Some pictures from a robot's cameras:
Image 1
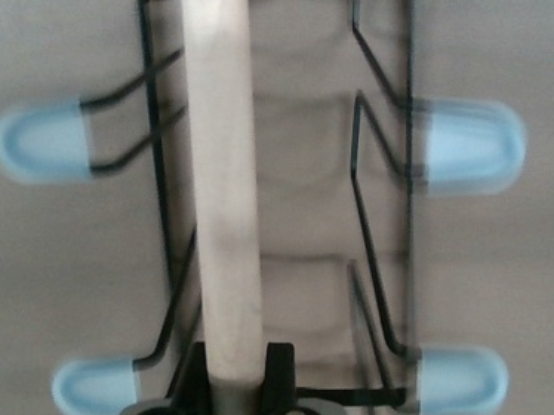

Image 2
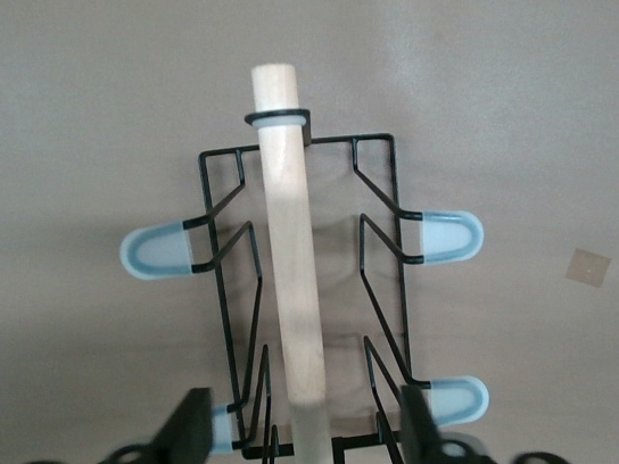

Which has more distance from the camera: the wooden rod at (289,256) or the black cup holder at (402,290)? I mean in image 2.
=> The black cup holder.
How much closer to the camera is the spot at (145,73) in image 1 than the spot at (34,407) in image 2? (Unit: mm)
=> 51 millimetres.
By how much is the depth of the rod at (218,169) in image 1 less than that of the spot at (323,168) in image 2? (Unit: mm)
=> 186 millimetres.
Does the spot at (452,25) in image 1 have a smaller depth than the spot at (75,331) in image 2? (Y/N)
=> Y.
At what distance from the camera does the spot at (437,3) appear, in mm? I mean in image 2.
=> 293 millimetres.
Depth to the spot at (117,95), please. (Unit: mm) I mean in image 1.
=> 290 millimetres.
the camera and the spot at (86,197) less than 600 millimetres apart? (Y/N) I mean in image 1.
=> Y.
